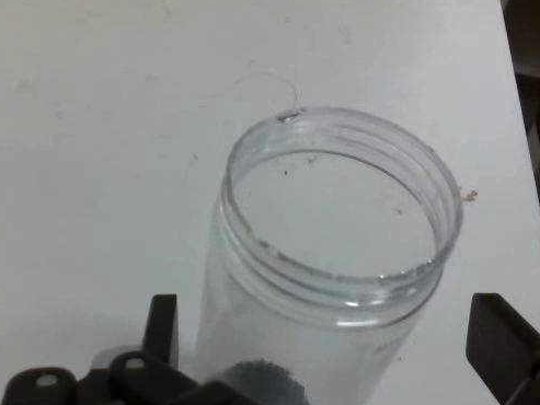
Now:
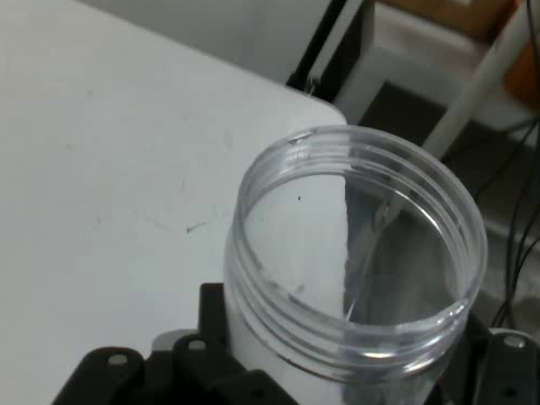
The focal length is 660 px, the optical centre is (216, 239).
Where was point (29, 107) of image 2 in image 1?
[96, 41]
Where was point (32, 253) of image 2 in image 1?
[117, 207]
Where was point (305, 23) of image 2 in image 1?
out of view
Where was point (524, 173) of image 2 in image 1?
out of view
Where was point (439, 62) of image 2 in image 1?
out of view
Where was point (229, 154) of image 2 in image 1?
[348, 51]
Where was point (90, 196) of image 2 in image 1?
[180, 130]
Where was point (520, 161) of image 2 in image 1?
out of view
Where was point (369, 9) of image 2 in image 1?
out of view
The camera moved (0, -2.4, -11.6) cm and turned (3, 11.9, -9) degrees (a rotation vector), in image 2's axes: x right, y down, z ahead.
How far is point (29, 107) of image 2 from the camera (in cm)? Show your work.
Same point in image 1: (96, 41)
Lens distortion: small
With the camera's turn undone = (96, 41) rotated by (-3, -11.9, 9) degrees = (-18, 40)
Parallax in y = 40 − 107 = -67 px
Pixels from centre = 40 − 239 = -199 px
Depth = (focal length × move down − pixels from centre × move ahead) ÷ parallax = (660 × (-2.4) − (-199) × (-11.6)) ÷ (-67) = (-1584 − 2308.4) ÷ (-67) = -3892.4 ÷ (-67) = 58.1 cm
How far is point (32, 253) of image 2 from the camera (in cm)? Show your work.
Same point in image 1: (117, 207)
Lens distortion: small
With the camera's turn undone = (117, 207) rotated by (-3, -11.9, 9) degrees = (-25, 214)
Parallax in x = -25 − 32 = -57 px
Pixels from centre = -25 − 216 = -241 px
Depth = (focal length × move right − pixels from centre × move ahead) ÷ parallax = (660 × 0 − (-241) × (-11.6)) ÷ (-57) = (0 − 2795.6) ÷ (-57) = -2795.6 ÷ (-57) = 49.0 cm
